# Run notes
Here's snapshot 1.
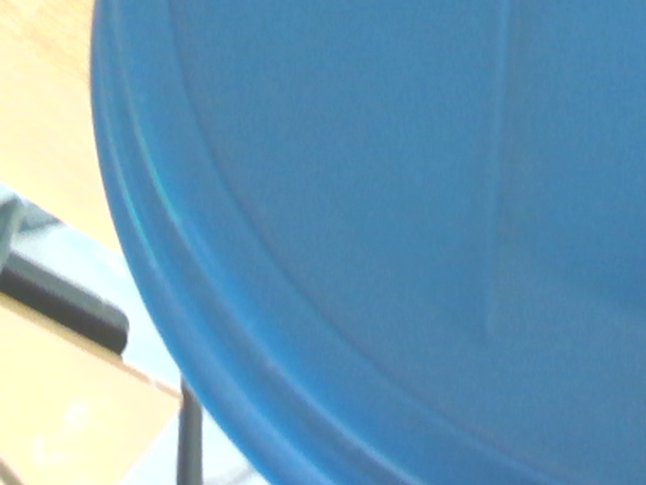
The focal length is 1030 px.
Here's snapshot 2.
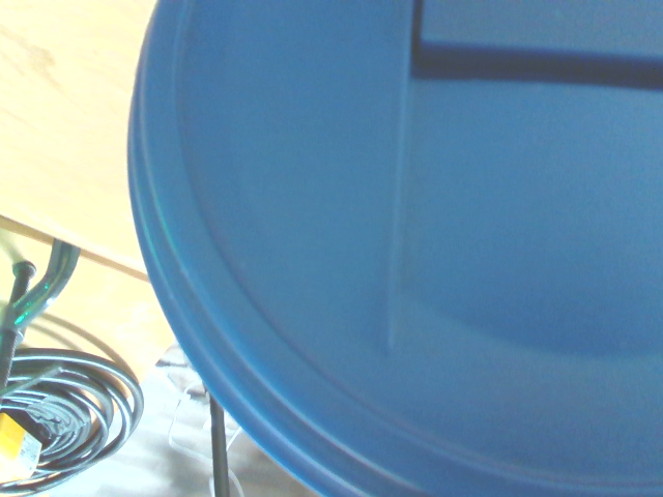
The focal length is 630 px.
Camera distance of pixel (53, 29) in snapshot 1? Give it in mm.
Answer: 372
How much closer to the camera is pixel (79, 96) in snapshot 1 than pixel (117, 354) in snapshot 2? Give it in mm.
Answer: 248
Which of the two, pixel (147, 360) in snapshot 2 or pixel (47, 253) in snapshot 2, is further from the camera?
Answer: pixel (147, 360) in snapshot 2
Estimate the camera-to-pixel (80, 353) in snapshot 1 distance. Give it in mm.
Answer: 596
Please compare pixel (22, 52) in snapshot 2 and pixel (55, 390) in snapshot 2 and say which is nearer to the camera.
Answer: pixel (22, 52) in snapshot 2
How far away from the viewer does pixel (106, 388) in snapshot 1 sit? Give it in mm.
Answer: 607
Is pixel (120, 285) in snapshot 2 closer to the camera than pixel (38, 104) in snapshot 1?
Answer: No
